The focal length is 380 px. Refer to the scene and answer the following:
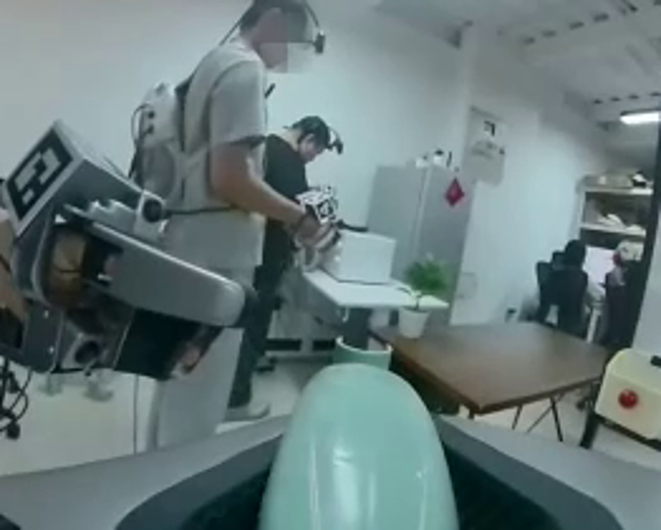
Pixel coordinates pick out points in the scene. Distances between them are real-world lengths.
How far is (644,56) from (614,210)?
6.784 ft

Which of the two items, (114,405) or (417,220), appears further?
(417,220)

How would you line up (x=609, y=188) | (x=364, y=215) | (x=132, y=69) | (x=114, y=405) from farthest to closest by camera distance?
(x=609, y=188), (x=364, y=215), (x=132, y=69), (x=114, y=405)

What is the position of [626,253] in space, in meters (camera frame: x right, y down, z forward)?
(2.211, -0.031, 2.375)

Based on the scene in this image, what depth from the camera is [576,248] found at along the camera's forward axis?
3.385 metres

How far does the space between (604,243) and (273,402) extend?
420.5 centimetres

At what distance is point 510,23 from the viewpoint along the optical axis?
117.80 inches

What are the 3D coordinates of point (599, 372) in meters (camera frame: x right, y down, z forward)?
(1.061, 0.463, 1.309)

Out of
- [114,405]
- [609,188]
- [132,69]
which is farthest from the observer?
[609,188]

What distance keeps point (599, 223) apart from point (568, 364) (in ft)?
12.091

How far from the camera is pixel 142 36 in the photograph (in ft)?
7.960

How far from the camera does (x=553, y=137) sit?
3.843 m

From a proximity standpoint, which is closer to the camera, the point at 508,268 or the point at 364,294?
the point at 364,294

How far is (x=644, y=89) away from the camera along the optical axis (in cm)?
326.8

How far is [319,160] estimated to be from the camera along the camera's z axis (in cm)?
305.4

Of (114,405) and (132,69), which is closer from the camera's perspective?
(114,405)

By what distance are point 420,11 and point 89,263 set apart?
3.969 metres

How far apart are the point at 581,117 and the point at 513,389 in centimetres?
454.0

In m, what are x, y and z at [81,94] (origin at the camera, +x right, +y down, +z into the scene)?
(-1.825, -1.165, 2.372)

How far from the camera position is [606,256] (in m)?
3.513

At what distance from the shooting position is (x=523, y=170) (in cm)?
370.1

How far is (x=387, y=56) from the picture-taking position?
3104mm

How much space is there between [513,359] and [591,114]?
4505 mm
